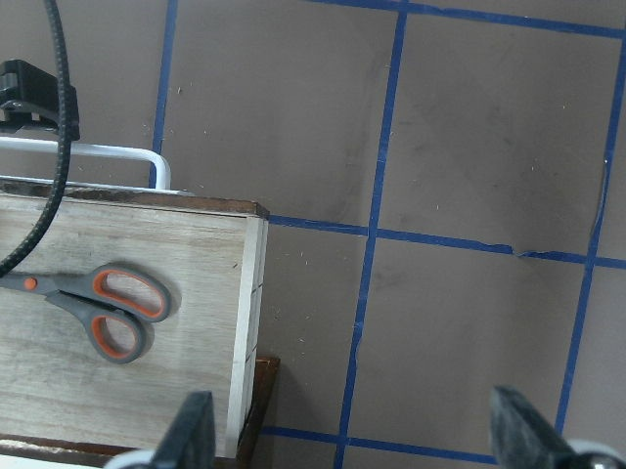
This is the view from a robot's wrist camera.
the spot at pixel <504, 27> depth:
18.6 inches
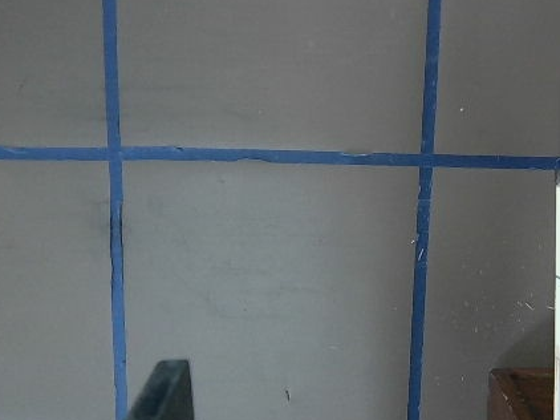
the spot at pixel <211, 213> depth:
19.1 inches
